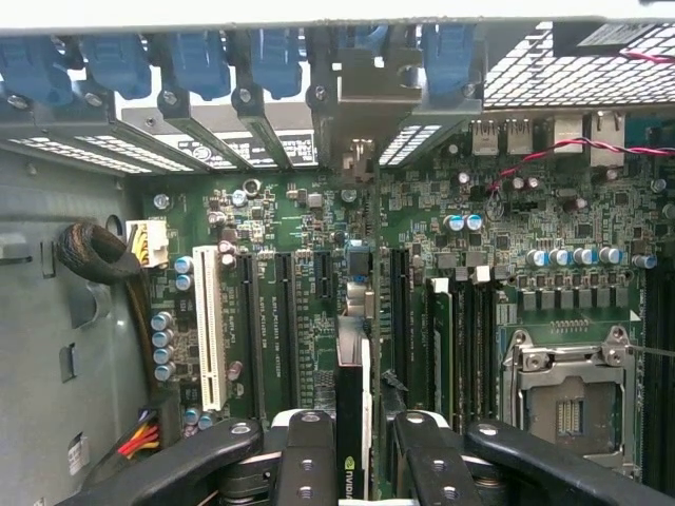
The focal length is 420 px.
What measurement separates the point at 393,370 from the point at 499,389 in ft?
0.201

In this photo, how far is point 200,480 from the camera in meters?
0.084

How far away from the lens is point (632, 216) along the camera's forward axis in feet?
0.745

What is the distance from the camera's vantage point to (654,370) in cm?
23.3

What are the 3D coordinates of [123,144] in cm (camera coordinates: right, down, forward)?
(-7.3, -3.9, 14.2)

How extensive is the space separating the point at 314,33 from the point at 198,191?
13.6 centimetres

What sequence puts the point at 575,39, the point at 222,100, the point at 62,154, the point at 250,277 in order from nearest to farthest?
the point at 575,39, the point at 222,100, the point at 62,154, the point at 250,277

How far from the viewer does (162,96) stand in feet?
0.363

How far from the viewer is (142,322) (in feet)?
0.720

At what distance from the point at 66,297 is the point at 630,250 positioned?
0.920ft

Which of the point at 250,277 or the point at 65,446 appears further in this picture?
the point at 250,277

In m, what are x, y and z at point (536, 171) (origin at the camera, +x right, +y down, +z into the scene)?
(0.106, -0.046, 0.219)

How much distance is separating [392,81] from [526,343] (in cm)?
18.0

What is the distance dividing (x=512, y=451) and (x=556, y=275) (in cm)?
16.4

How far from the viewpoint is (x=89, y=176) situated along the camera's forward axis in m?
0.184

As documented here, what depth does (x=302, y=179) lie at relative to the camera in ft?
0.730

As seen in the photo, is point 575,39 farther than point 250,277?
No

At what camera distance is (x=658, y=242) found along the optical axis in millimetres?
228

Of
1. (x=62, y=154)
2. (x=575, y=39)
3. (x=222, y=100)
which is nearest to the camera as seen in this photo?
(x=575, y=39)

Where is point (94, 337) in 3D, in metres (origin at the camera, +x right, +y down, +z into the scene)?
(-0.109, 0.036, 0.185)

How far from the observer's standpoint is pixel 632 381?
233 millimetres

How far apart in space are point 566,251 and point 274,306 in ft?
0.528

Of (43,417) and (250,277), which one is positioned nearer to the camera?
(43,417)
